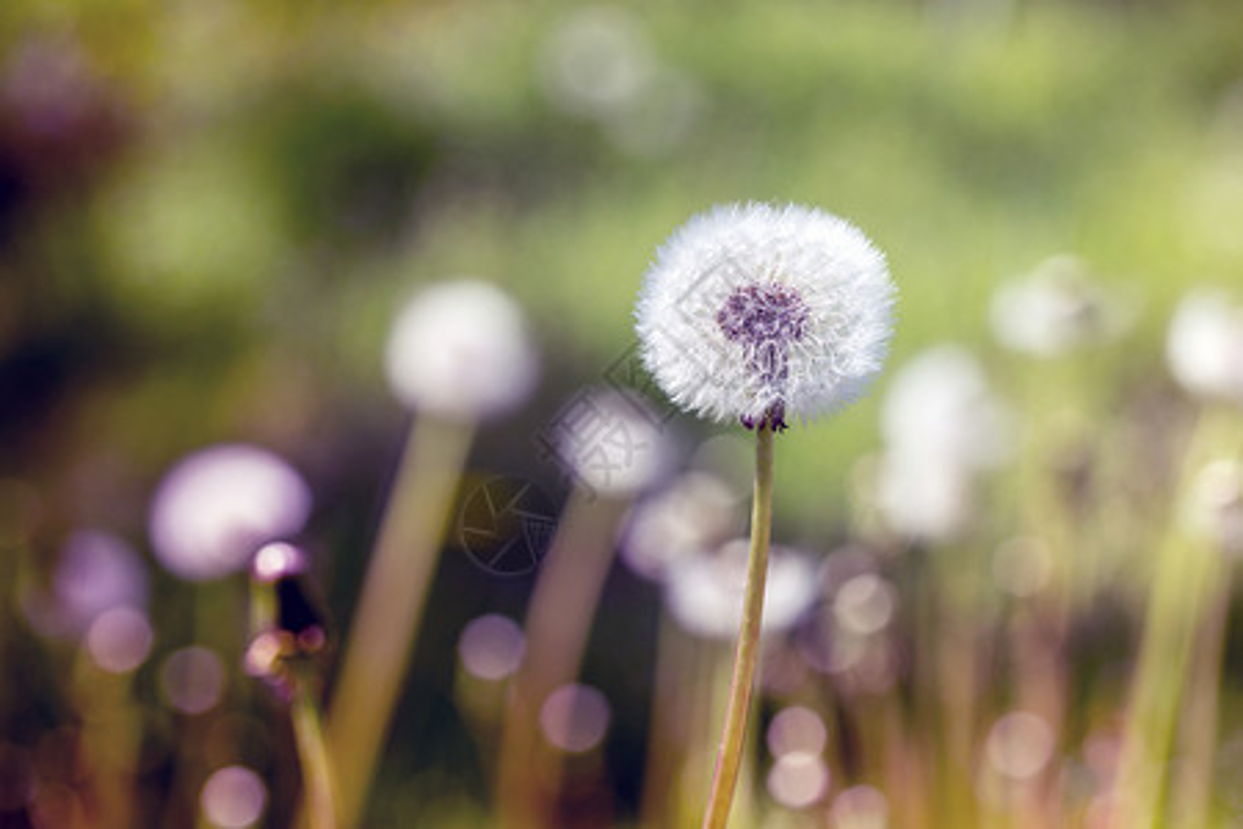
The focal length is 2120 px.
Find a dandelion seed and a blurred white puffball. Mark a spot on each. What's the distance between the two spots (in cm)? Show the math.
Dandelion seed: pixel (766, 313), depth ≈ 34.2 cm
Blurred white puffball: pixel (225, 509), depth ≈ 60.3 cm
Offset across the image ≈ 14.3 cm
Depth offset = 60.3 - 34.2 = 26.1 cm
Straight-line distance = √(offset across the image² + depth offset²) = √(14.3² + 26.1²) = 29.8 cm
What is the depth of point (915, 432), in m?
0.680
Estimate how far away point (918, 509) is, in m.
0.661
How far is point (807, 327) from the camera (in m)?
0.339
